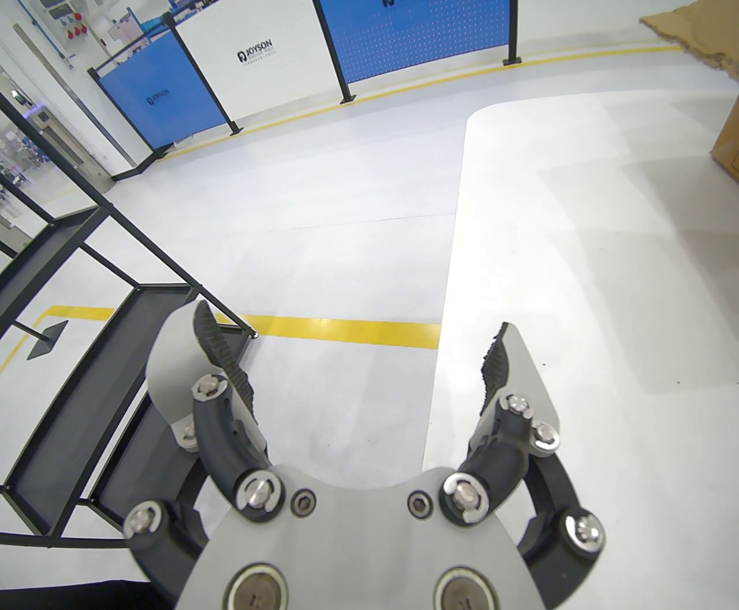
Question: How far is the black rack at 87,369 from where the picture was taken? In meters, please.
Answer: 0.85

Question: delta depth pixel 182,111 vs pixel 314,451? In meters, please.
Answer: 2.13

Question: distance pixel 182,111 and the black rack at 87,369
In meters, please.
Answer: 3.46

Question: Give me the depth of pixel 316,333. In meters, please.
Answer: 1.11

Question: What's the z-distance of pixel 310,174 from the camera? In meters, please.
Answer: 1.88

